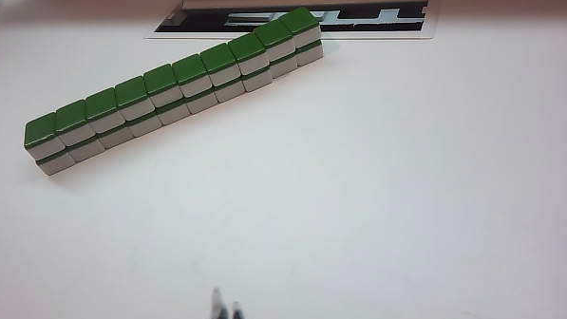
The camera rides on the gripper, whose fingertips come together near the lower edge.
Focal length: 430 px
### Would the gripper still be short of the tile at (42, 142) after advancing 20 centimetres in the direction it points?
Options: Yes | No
Yes

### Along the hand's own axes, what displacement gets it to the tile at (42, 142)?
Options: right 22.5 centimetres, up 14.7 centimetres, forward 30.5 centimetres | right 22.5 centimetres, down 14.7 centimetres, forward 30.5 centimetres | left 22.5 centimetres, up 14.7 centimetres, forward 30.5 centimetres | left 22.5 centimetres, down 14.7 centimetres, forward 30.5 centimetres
left 22.5 centimetres, down 14.7 centimetres, forward 30.5 centimetres

